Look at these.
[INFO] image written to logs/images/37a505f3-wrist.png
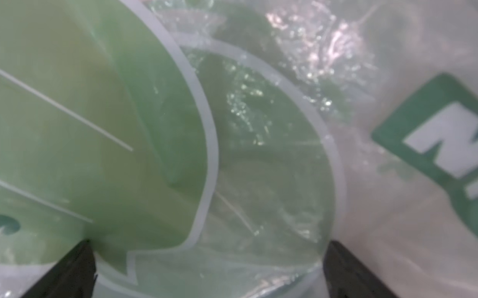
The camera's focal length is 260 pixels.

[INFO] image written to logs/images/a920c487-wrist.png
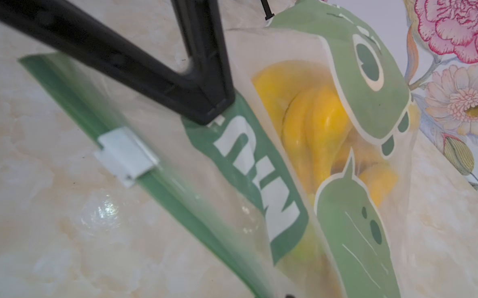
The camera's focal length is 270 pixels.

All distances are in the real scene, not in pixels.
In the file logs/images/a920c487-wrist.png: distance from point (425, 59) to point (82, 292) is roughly 52.9 cm
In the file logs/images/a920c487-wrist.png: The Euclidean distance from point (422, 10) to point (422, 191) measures 29.0 cm.
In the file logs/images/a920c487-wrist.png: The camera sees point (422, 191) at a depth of 32.7 cm.
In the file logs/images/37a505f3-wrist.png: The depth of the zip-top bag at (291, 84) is 9.1 cm.
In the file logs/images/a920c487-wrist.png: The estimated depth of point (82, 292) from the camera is 17.2 cm.
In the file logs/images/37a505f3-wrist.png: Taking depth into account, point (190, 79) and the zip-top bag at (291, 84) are 3.6 cm apart.
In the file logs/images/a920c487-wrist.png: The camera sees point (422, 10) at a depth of 41.8 cm.
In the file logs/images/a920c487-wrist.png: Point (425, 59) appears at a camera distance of 42.5 cm.
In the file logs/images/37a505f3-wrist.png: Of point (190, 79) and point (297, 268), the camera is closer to point (190, 79).
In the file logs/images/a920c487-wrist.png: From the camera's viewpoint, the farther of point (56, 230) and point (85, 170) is point (85, 170).
